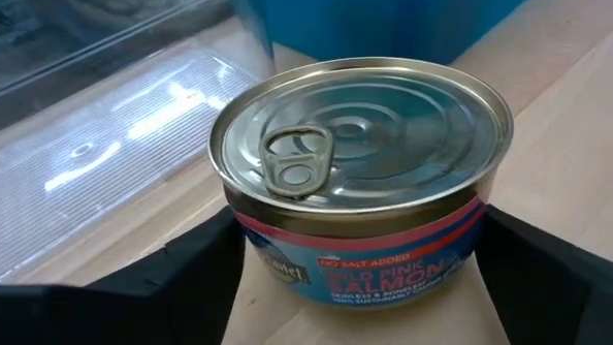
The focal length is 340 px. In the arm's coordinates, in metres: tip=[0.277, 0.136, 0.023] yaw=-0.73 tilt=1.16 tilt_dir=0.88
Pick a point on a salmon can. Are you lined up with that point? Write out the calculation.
Salmon can: at (362, 169)
Spot straight below the gripper: (349, 220)
Gap right in the image ≈ 0.004 m
Gap up in the image ≈ -0.004 m
Image right, in the arm's axes = (cos(yaw), sin(yaw)) = (cos(-0.73), sin(-0.73)) = (0.745, -0.667)
Image up, in the arm's axes = (-sin(yaw), cos(yaw)) = (0.667, 0.745)
Move = gap right × image right + gap up × image up = 0.004 × (0.745, -0.667) + (-0.004) × (0.667, 0.745) = (0.000, -0.006) m
Target = tip + move = (0.277, 0.136) + (0.000, -0.006) = (0.277, 0.130) m
Distance to move = √(0.000² + (-0.006)²) = 0.006 m
Lined up (within 0.02 m)? 0.006 < 0.02, so yes
